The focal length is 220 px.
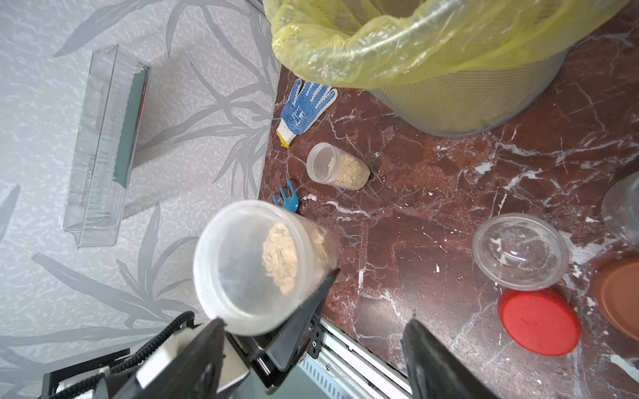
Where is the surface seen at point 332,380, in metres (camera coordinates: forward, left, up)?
(0.470, -0.043, -0.352)

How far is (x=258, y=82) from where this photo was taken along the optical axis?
723 millimetres

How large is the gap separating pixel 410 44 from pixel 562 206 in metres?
0.30

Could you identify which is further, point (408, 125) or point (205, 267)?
point (408, 125)

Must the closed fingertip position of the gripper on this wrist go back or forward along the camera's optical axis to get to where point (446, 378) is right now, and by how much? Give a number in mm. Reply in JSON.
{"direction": "back", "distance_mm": 28}

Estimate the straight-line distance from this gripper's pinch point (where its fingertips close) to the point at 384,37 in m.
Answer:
0.16

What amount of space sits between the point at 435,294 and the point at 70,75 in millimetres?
772

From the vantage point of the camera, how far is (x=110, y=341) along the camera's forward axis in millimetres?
574

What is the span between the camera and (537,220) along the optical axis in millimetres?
210

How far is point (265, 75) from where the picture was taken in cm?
73.4

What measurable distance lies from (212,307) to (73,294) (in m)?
0.66

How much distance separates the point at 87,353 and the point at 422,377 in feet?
2.62

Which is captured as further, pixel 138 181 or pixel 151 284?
pixel 151 284

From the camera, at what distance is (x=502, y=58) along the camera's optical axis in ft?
0.53

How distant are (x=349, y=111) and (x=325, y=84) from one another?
0.33 m

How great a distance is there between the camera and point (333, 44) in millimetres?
162

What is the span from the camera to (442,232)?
360 millimetres

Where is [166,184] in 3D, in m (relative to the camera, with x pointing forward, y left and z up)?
(0.595, 0.385, 0.040)

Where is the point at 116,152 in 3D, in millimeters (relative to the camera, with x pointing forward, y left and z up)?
(453, 394, 91)

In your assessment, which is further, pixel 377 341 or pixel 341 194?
pixel 341 194

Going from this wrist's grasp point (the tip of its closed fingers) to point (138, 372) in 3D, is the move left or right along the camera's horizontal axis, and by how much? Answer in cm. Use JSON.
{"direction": "left", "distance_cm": 9.2}

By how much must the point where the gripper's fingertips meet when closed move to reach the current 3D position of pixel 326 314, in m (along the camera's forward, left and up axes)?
(0.403, -0.032, -0.184)

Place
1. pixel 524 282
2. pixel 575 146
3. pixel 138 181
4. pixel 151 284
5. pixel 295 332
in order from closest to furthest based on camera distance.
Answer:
pixel 295 332 < pixel 524 282 < pixel 575 146 < pixel 138 181 < pixel 151 284

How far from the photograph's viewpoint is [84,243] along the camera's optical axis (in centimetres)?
41.4

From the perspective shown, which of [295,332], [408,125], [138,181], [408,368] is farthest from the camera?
[138,181]

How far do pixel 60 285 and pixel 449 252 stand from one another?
2.558 feet

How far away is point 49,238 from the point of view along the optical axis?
462 mm
